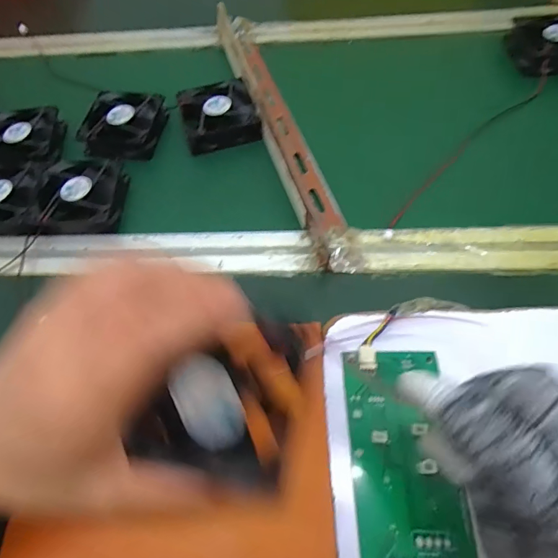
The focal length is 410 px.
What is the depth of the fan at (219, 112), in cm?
44.4
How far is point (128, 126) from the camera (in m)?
0.432
